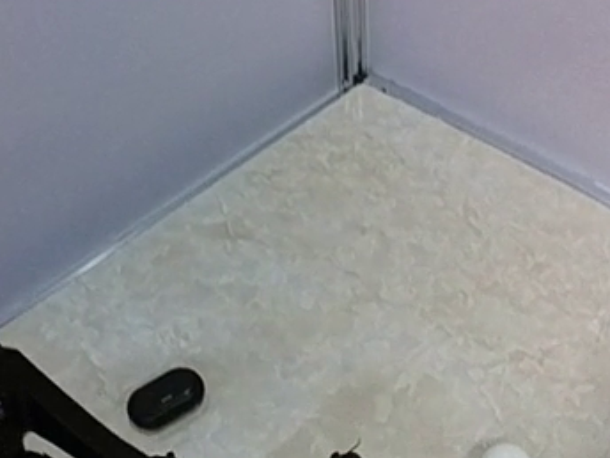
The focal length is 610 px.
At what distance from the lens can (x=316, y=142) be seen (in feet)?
2.319

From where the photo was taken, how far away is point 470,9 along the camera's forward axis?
63.3cm

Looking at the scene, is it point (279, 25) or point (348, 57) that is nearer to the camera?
point (279, 25)

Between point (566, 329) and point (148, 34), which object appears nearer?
point (566, 329)

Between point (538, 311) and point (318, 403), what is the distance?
0.216 metres

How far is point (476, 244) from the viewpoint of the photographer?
1.921 feet

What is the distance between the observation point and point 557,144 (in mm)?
653

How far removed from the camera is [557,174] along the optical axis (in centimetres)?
64.4

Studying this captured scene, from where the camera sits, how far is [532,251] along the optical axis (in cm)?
57.3

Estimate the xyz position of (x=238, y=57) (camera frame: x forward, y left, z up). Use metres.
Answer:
(0.672, 0.075, 0.196)

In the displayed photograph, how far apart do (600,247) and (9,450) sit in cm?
57.0

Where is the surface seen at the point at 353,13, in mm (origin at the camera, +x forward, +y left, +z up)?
(755, -67, 279)

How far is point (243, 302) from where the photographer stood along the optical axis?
1.823 feet

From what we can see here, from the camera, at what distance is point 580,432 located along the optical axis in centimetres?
44.3

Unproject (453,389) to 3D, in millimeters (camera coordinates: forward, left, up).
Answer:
(481, -123, -133)

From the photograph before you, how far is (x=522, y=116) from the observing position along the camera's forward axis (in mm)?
669

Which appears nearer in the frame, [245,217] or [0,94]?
[0,94]

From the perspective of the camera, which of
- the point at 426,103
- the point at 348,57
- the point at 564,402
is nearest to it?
the point at 564,402

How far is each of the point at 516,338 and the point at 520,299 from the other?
0.044 metres

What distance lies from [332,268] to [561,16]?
13.57 inches

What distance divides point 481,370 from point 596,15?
0.354m

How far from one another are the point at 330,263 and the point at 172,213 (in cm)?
18.2

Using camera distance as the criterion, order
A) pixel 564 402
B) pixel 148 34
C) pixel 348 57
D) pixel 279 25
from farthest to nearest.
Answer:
pixel 348 57 > pixel 279 25 > pixel 148 34 > pixel 564 402
